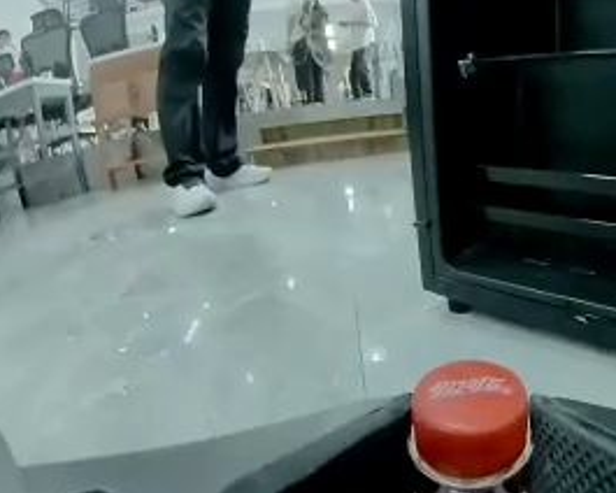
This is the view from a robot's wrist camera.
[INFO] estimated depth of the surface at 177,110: 113.3 cm
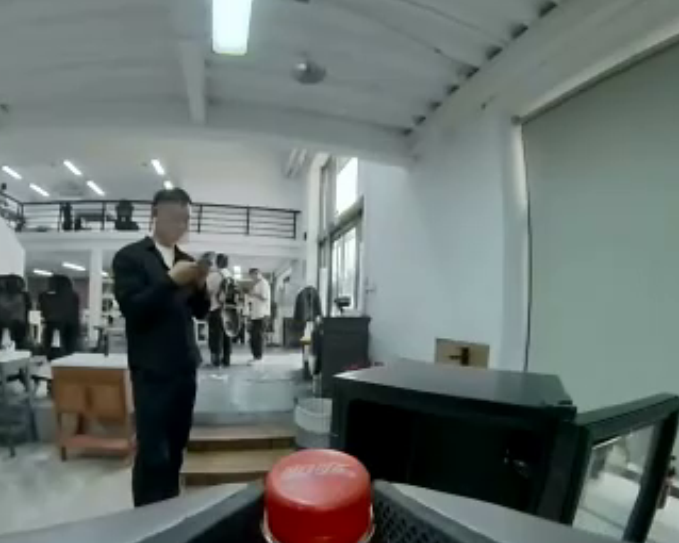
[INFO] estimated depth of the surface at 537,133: 198.5 cm
